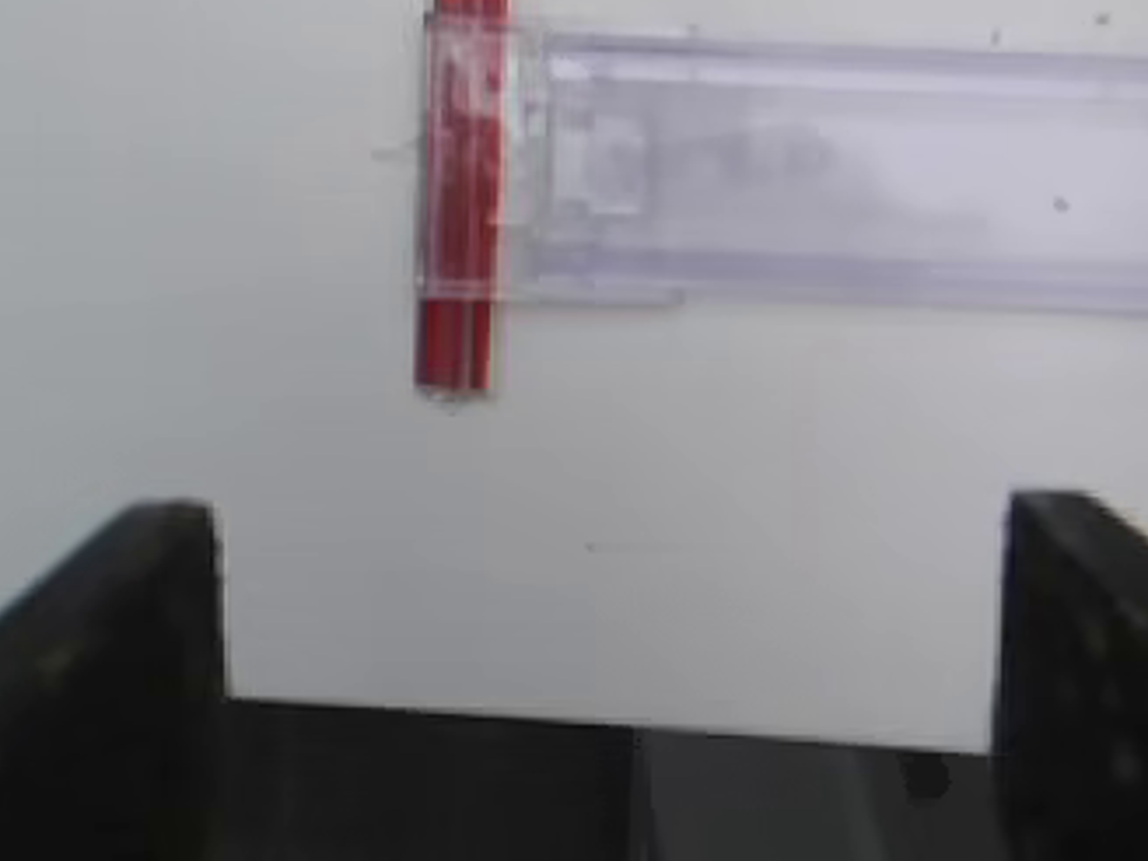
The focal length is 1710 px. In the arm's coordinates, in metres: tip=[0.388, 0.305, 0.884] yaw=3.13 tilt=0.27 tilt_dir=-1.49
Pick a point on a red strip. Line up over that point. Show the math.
Red strip: at (449, 330)
Where the gripper would land: (618, 329)
Offset right in the image ≈ -0.024 m
Offset up in the image ≈ 0.000 m
Image right, in the arm's axes = (cos(yaw), sin(yaw)) = (cos(3.13), sin(3.13)) = (-1.000, 0.012)
Image up, in the arm's axes = (-sin(yaw), cos(yaw)) = (-0.012, -1.000)
Move = offset right × image right + offset up × image up = -0.024 × (-1.000, 0.012) + 0.000 × (-0.012, -1.000) = (0.024, 0.000) m
New position = tip + move = (0.388, 0.305) + (0.024, 0.000) = (0.412, 0.305) m
Length of the move = √(0.024² + 0.000²) = 0.024 m
Lined up already (within 0.02 m)? 0.024 ≥ 0.02, so no
